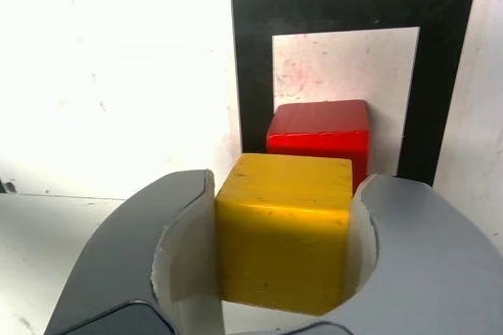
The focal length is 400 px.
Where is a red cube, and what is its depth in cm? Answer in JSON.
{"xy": [306, 129], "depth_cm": 16.5}
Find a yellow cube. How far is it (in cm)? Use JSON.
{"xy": [281, 205], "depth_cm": 11.3}
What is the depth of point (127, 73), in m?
0.208
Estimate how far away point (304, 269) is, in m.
0.117
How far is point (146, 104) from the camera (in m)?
0.215
